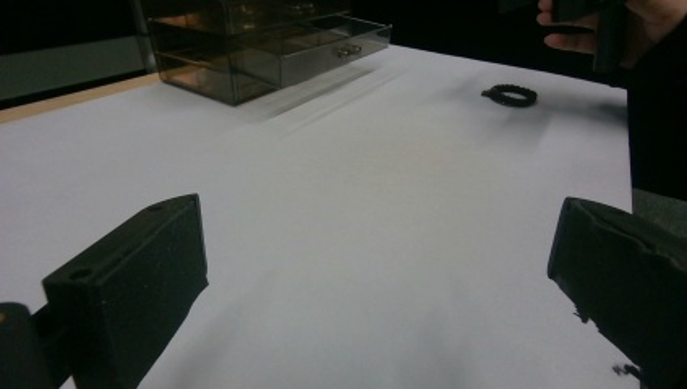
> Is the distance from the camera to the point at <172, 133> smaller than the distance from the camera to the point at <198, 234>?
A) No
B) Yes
A
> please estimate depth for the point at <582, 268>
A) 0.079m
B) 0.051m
A
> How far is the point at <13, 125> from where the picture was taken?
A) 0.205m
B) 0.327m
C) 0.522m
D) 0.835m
B
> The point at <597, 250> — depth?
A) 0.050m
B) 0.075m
B
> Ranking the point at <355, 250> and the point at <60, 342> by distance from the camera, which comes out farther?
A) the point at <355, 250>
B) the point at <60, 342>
A
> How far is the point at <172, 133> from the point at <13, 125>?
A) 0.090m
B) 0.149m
B
